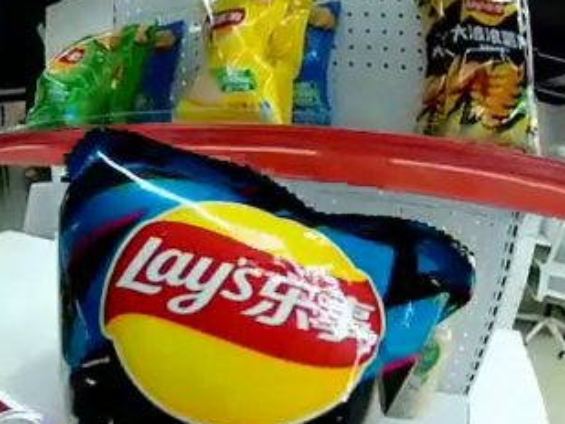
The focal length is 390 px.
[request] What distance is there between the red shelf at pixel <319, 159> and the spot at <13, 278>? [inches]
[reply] 53.8 inches.
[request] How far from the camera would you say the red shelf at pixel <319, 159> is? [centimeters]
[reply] 26.1 centimeters.
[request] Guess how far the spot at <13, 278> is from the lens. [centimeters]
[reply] 114.9 centimeters.
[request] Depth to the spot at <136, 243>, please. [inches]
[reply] 2.8 inches.
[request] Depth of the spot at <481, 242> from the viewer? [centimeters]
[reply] 50.9 centimeters.
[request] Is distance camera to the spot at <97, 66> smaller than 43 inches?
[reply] Yes.
